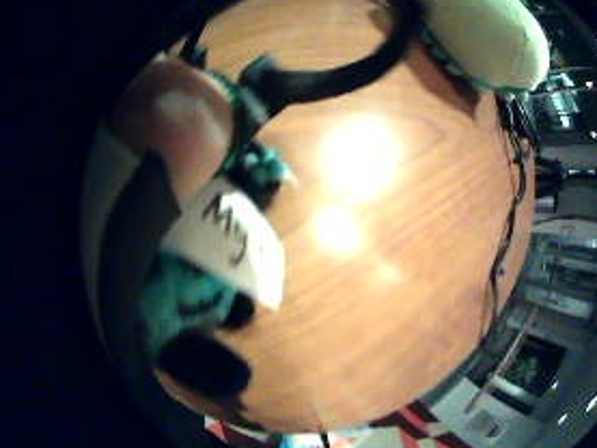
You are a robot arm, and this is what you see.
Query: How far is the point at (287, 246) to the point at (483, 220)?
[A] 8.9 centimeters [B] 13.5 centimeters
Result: B
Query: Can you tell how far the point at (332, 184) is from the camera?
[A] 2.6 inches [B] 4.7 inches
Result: A
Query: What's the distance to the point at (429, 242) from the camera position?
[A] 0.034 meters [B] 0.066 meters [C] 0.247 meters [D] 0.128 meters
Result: B
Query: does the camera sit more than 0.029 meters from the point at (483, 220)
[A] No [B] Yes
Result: B
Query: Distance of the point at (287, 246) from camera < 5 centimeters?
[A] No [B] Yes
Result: A
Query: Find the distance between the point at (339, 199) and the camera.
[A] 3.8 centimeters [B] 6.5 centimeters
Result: B
